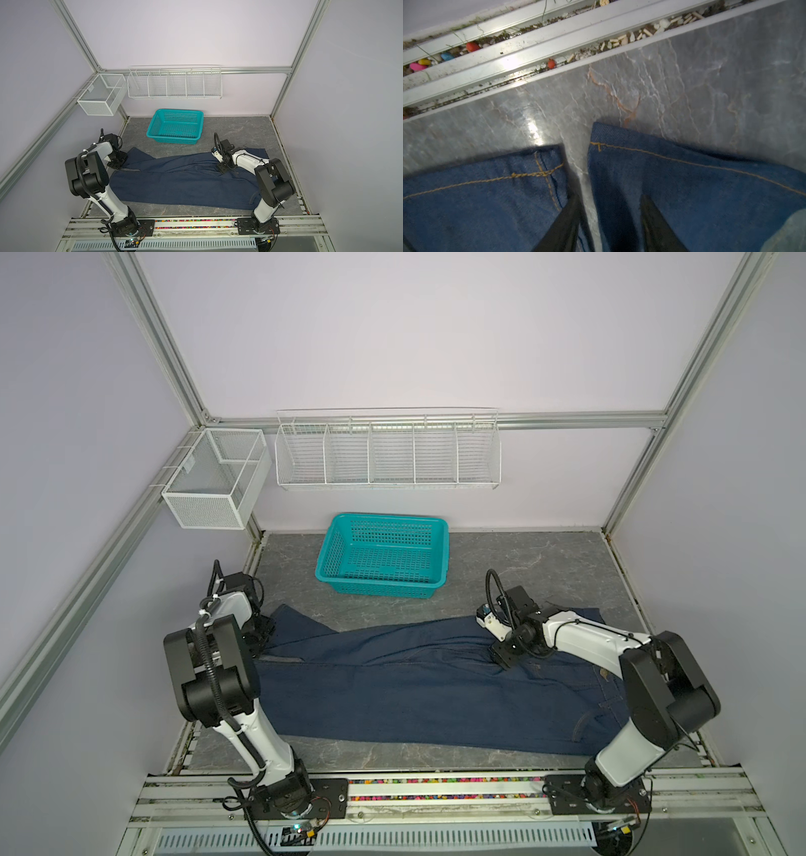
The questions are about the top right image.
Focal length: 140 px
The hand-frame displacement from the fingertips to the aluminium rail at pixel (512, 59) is 7.0 cm to the left, 8.1 cm up and 5.5 cm forward.
